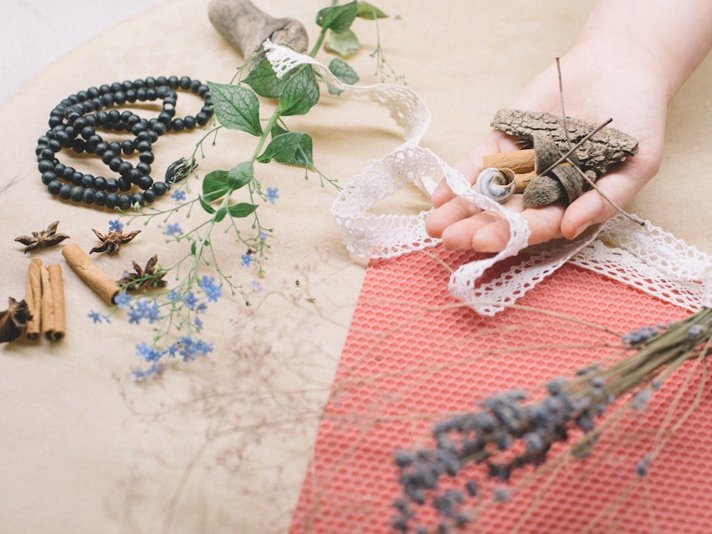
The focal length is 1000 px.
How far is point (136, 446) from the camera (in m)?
0.617
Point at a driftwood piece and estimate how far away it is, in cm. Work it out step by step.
Position in the image: (576, 129)
Edge pixels: (494, 115), (633, 154)
Apparent span = sqrt((633 - 494)**2 + (154 - 115)**2) = 144 px
Physical span ~ 10.1 cm
Depth = focal length * physical span / apparent span = 1000 * 10.1 / 144 = 70.1 cm
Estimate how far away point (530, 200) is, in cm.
68.5
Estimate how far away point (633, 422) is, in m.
0.624
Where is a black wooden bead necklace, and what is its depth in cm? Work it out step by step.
Position in the image: (112, 153)
Edge pixels: (42, 180), (207, 93)
Apparent span = sqrt((207 - 42)**2 + (180 - 93)**2) = 187 px
Physical span ~ 14.6 cm
Depth = focal length * physical span / apparent span = 1000 * 14.6 / 187 = 78.1 cm
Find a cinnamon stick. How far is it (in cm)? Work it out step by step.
Position in the image: (33, 299)
Edge pixels: (33, 339), (34, 258)
Apparent span = sqrt((34 - 33)**2 + (339 - 258)**2) = 81 px
Physical span ~ 5.5 cm
Depth = focal length * physical span / apparent span = 1000 * 5.5 / 81 = 67.9 cm
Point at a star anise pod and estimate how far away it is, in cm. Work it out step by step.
Position in the image: (43, 238)
Edge pixels: (18, 242), (69, 235)
Apparent span = sqrt((69 - 18)**2 + (242 - 235)**2) = 51 px
Physical span ~ 3.6 cm
Depth = focal length * physical span / apparent span = 1000 * 3.6 / 51 = 70.6 cm
